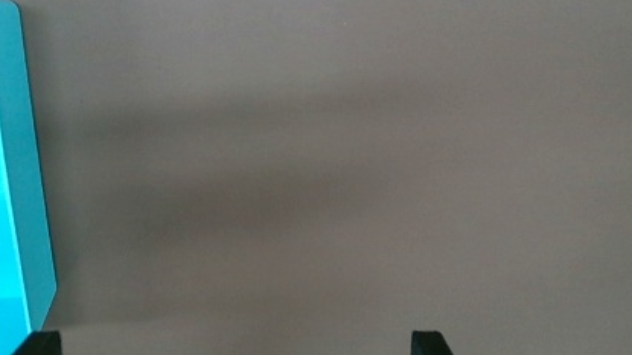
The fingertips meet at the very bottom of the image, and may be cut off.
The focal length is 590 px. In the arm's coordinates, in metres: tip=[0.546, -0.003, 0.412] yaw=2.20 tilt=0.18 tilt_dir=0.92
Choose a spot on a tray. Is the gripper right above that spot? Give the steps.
Tray: at (12, 143)
Going straight down, the gripper lands at: (242, 72)
Error right in the image ≈ -0.196 m
Error up in the image ≈ -0.043 m
Image right, in the arm's axes = (cos(yaw), sin(yaw)) = (cos(2.20), sin(2.20)) = (-0.589, 0.808)
Image up, in the arm's axes = (-sin(yaw), cos(yaw)) = (-0.808, -0.589)
Move = error right * image right + error up * image up = -0.196 * (-0.589, 0.808) + (-0.043) * (-0.808, -0.589) = (0.150, -0.133) m
New position = tip + move = (0.546, -0.003) + (0.150, -0.133) = (0.696, -0.136) m
Distance to move = sqrt(0.150^2 + (-0.133)^2) = 0.200 m
Lined up (within 0.02 m)? 0.200 >= 0.02, so no
